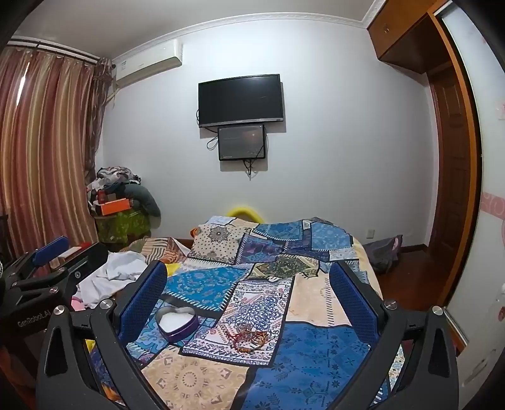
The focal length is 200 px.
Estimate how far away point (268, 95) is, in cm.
143.1
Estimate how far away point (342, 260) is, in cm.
68.7
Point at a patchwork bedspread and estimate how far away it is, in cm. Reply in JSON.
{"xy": [262, 279], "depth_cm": 56.1}
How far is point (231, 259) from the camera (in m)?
0.81
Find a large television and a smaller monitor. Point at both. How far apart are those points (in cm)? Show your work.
Large television: at (253, 98), depth ≈ 145.7 cm
Smaller monitor: at (237, 141), depth ≈ 155.6 cm
Gap across the image ≈ 39.1 cm
Depth gap = 155.6 − 145.7 = 9.9 cm
Straight-line distance = √(gap across the image² + depth gap²) = √(39.1² + 9.9²) = 40.3 cm
